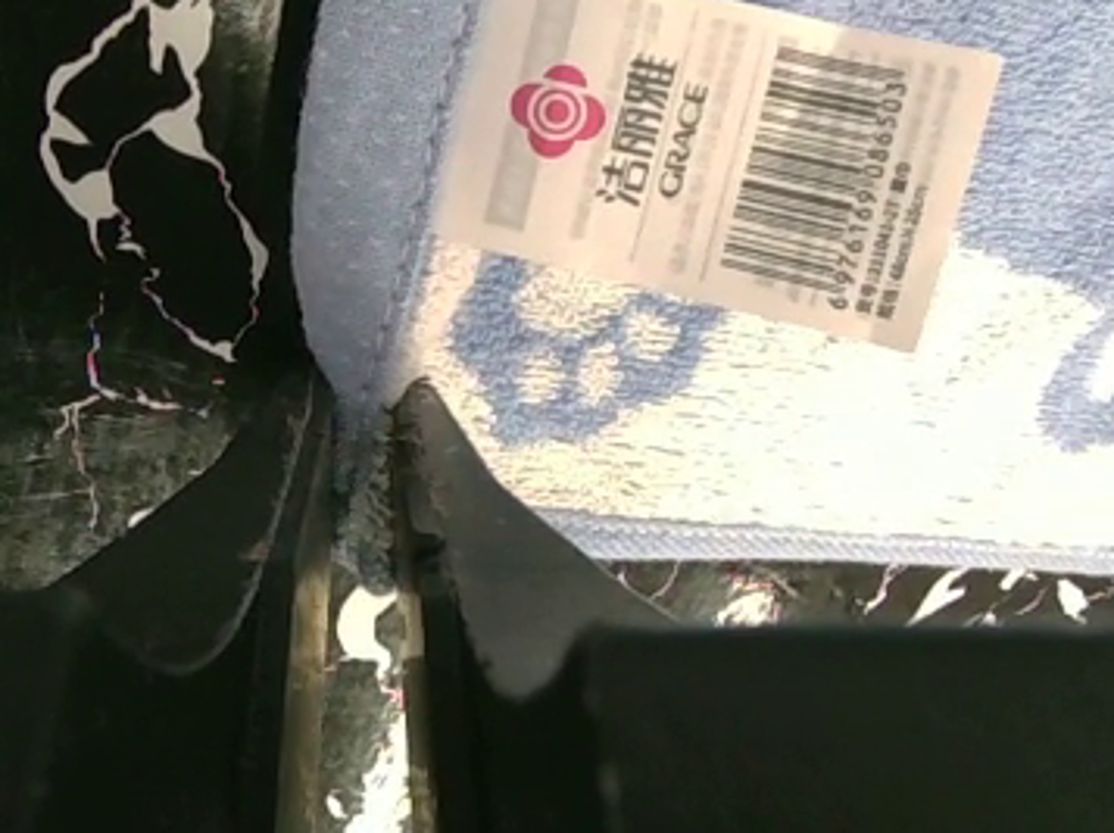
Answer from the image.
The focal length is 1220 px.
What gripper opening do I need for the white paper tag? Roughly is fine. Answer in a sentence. I'd estimate 39mm.
